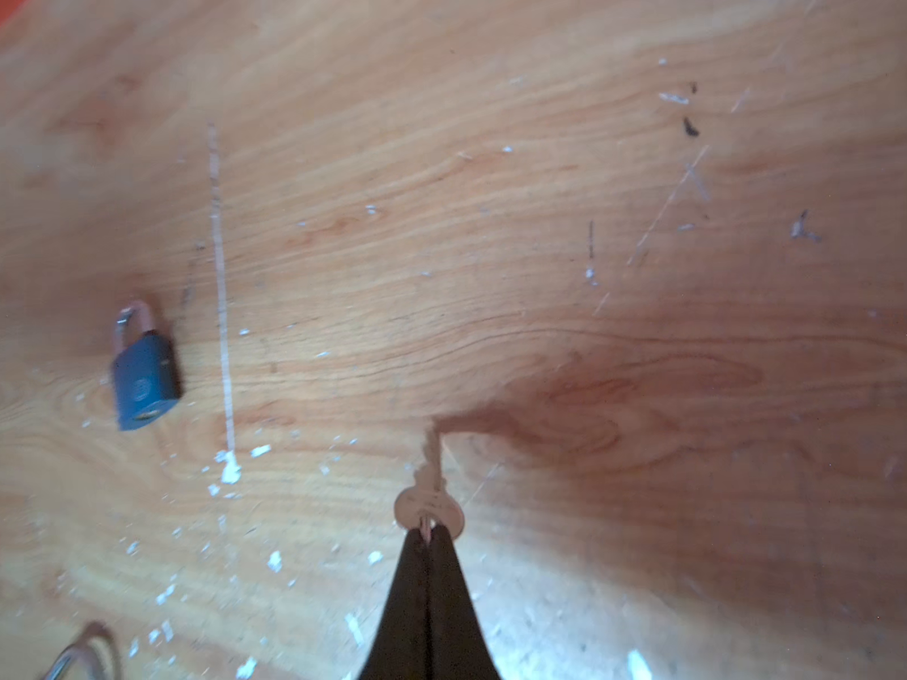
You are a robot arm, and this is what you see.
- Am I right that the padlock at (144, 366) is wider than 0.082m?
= no
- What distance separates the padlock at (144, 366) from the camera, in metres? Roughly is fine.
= 0.19
